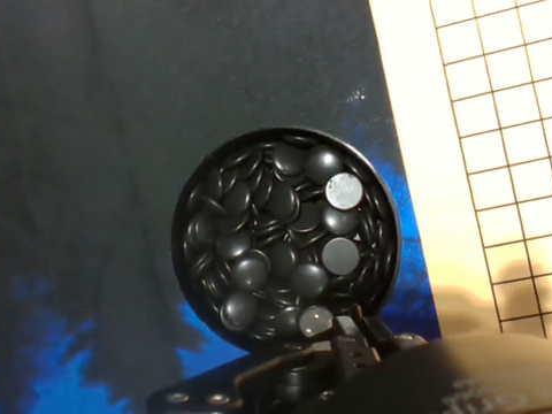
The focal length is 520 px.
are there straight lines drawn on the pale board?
yes, a grid
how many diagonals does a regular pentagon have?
five
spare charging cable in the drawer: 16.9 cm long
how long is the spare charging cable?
The spare charging cable is 16.9 cm long.
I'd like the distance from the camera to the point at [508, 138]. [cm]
31.4 centimetres
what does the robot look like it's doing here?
picking up a game piece
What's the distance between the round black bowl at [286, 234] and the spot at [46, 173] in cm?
18.3 centimetres
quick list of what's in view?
A round container of black discs, part of a gripper, a pale board with a grid, and a dark and blue surface.
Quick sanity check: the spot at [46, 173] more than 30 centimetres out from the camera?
yes
